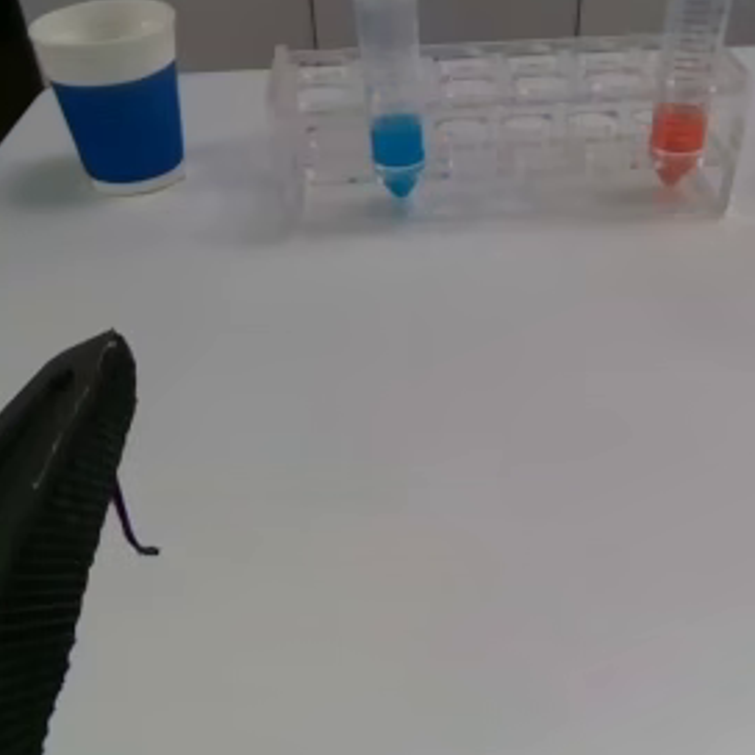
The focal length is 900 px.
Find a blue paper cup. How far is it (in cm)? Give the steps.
Position in the image: (104, 40)
Edge pixels: (99, 2), (113, 193)
Size in pixels = sqrt((113 - 99)^2 + (193 - 2)^2) = 192 px
Actual size: about 10.6 cm
Depth = focal length * actual size / size in pixels = 900 * 10.6 / 192 = 49.7 cm
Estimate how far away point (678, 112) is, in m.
0.449
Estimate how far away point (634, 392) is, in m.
0.371
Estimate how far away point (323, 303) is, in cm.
43.0
